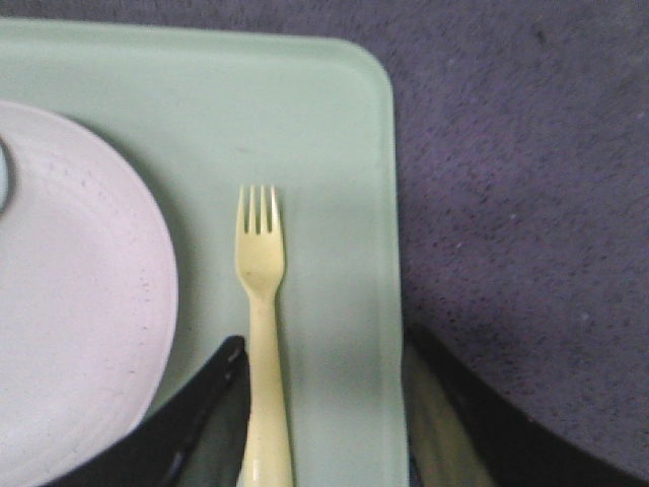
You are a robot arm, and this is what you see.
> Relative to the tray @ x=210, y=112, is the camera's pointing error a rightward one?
Yes.
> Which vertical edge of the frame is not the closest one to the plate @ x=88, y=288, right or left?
Right.
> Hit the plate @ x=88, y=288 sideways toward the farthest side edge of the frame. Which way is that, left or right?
Right.
